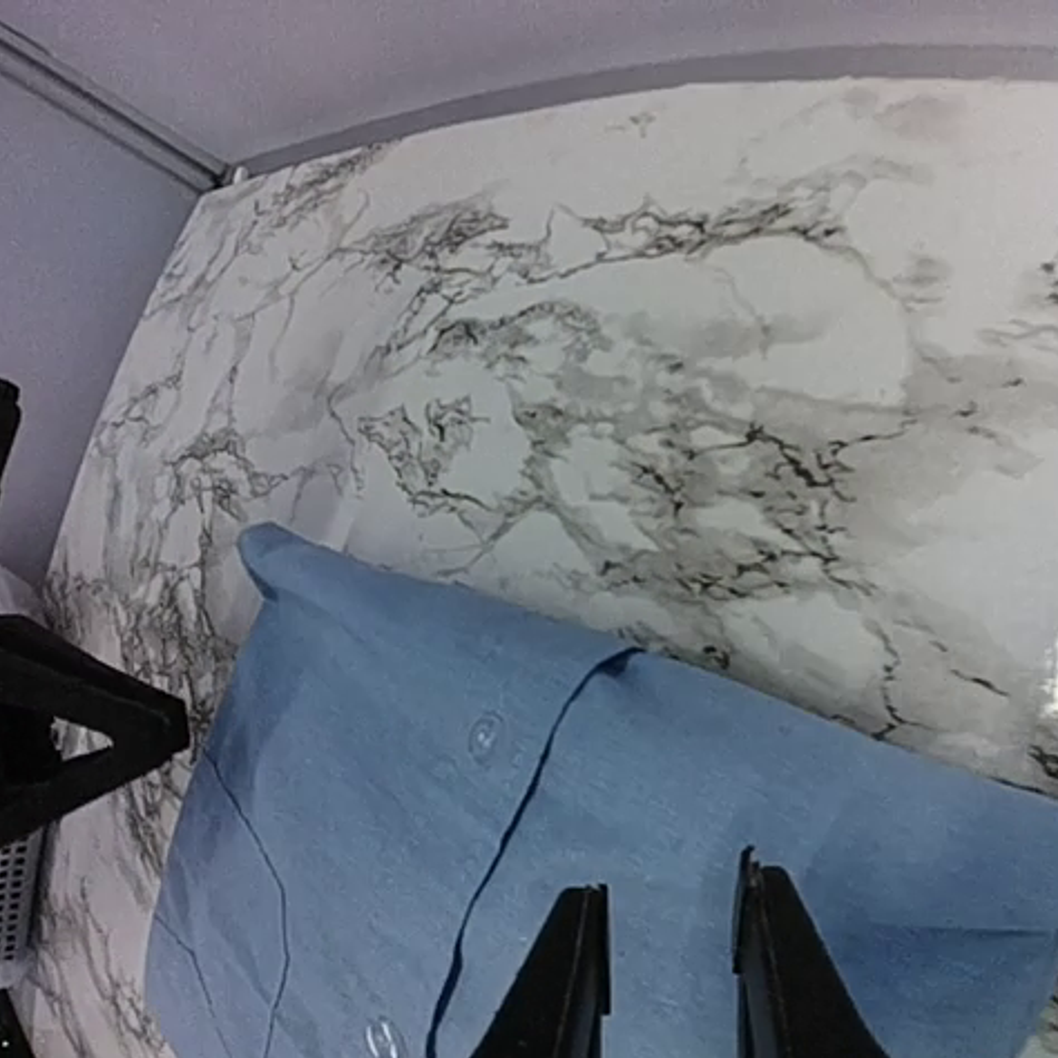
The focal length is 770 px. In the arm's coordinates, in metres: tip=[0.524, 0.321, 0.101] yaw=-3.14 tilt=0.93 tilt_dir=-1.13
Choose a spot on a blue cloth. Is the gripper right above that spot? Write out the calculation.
Blue cloth: pixel (429, 757)
Where the gripper would land: (829, 867)
Offset right in the image ≈ -0.106 m
Offset up in the image ≈ 0.028 m
Image right, in the arm's axes = (cos(yaw), sin(yaw)) = (cos(-3.14), sin(-3.14)) = (-1.000, -0.002)
Image up, in the arm's axes = (-sin(yaw), cos(yaw)) = (0.002, -1.000)
Move = offset right · image right + offset up · image up = -0.106 · (-1.000, -0.002) + 0.028 · (0.002, -1.000) = (0.106, -0.028) m
Goal = tip + move = (0.524, 0.321) + (0.106, -0.028) = (0.630, 0.293) m
Length of the move = √(0.106² + (-0.028)²) = 0.110 m
Lined up (within 0.02 m)? 0.110 ≥ 0.02, so no
